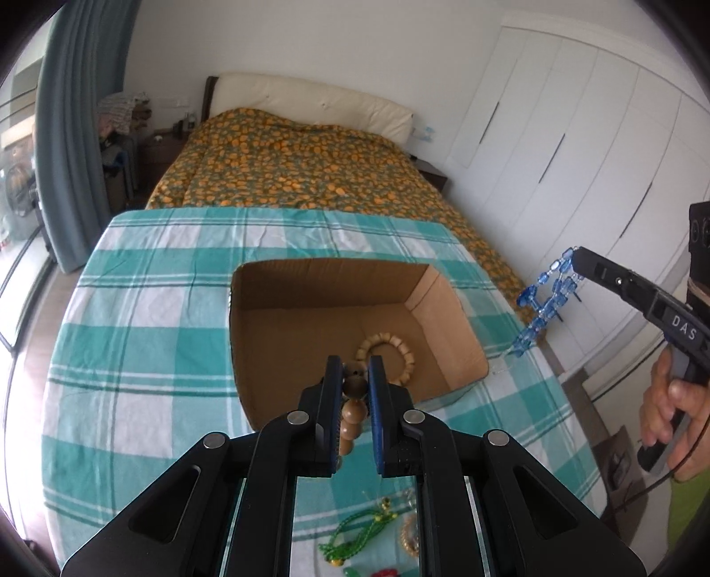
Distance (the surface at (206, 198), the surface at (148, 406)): 3.5 ft
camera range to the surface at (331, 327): 1.3 ft
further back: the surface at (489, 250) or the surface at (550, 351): the surface at (550, 351)
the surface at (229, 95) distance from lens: 4.8 ft
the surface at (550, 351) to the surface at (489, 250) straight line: 3.3 ft
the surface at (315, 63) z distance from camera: 5.2 ft
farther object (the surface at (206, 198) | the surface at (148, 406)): the surface at (206, 198)
